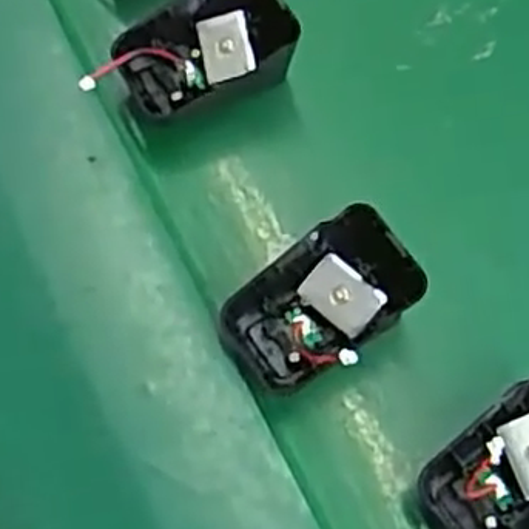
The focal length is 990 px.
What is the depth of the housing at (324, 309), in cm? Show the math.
Edges: (242, 372), (401, 242)
Physical size ≈ 7.5 cm
Size in the image = √((401 - 242)² + (372 - 242)²) = 205 px
Distance = focal length × physical size / size in the image = 990 × 7.5 / 205 = 36.2 cm
